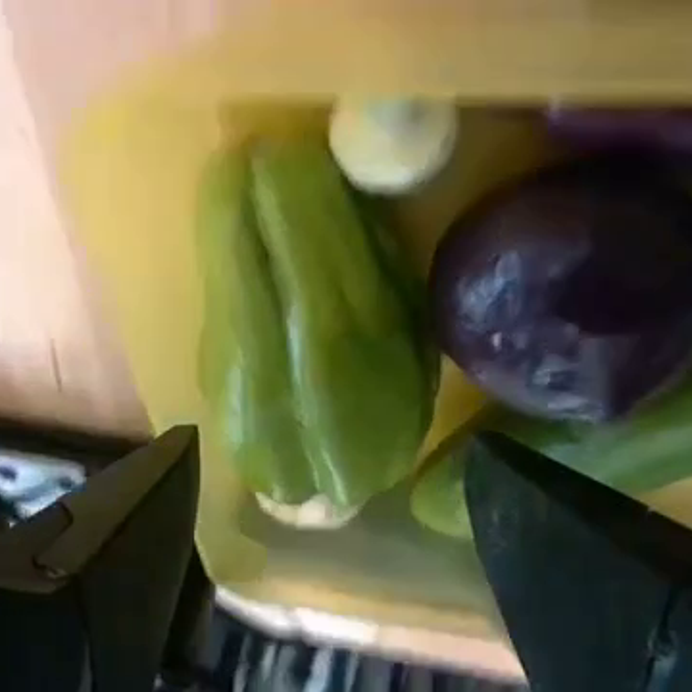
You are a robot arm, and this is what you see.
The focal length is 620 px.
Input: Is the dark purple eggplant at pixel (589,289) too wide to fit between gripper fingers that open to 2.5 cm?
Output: yes
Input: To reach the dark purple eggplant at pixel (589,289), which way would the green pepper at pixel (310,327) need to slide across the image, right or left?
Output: right
